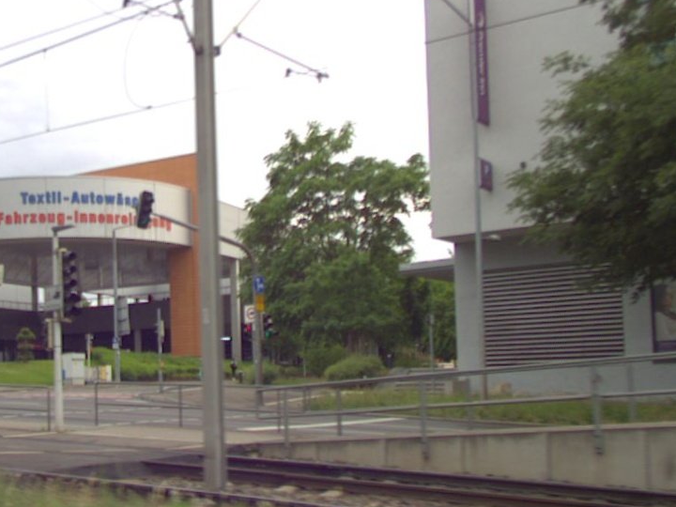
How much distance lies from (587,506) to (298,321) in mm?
42740

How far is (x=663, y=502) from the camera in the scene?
11.7 m

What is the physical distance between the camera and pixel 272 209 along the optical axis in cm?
5047

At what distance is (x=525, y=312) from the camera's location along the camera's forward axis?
36.7m

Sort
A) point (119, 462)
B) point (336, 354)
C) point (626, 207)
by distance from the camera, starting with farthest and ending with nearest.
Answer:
point (336, 354) → point (626, 207) → point (119, 462)

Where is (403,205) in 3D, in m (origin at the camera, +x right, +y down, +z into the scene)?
(3.31, -2.53, 54.94)

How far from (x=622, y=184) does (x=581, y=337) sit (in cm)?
1161

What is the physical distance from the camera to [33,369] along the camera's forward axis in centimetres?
5965

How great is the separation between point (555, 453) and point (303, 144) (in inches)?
1670

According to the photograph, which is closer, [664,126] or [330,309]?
[664,126]

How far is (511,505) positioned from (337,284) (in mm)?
31625

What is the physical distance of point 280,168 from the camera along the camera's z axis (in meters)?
55.0

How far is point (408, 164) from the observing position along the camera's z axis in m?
55.0

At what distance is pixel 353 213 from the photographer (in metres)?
56.8

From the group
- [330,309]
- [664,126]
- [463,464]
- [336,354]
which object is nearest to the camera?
[463,464]

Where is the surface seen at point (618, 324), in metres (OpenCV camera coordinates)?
(9.14, 2.45, 35.09)

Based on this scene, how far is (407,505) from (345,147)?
4404 cm

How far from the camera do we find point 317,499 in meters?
11.3

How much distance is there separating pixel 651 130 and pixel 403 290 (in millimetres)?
30053

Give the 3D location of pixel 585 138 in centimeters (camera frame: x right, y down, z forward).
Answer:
(632, -290, 2790)

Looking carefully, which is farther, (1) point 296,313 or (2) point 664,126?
(1) point 296,313

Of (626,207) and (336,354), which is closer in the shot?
(626,207)

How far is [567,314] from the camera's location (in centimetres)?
3590
